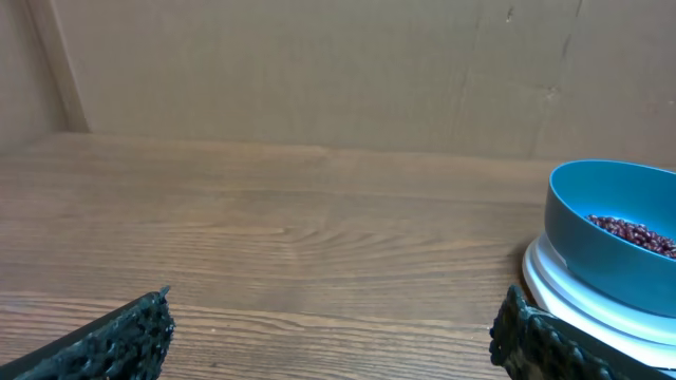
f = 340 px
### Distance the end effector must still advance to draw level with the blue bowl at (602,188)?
253 millimetres

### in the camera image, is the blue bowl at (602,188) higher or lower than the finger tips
higher

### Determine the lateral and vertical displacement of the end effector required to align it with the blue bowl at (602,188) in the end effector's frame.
right by 278 millimetres and down by 83 millimetres

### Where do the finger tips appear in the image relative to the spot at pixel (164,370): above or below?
above

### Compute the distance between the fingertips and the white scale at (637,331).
290 millimetres

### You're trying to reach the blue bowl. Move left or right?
right

